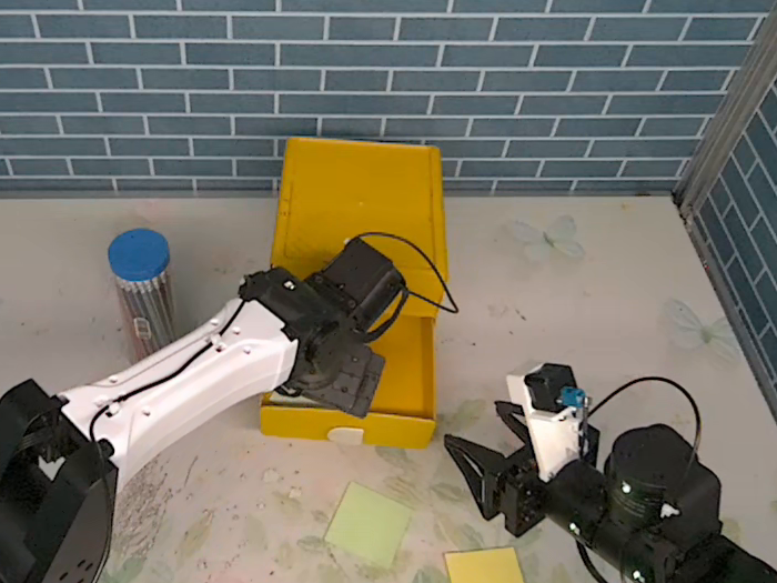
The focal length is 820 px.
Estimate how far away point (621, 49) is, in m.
1.08
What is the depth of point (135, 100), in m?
1.14
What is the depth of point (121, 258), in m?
0.90
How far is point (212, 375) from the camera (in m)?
0.56
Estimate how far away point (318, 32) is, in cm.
106.0
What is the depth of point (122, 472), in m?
0.51
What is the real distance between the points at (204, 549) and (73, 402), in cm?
44.2
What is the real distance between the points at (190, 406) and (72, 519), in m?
0.11
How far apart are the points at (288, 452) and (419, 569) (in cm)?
19.7
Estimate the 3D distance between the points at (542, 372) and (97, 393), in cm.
35.8
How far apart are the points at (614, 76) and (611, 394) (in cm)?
63.9
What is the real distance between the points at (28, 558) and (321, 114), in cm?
80.1
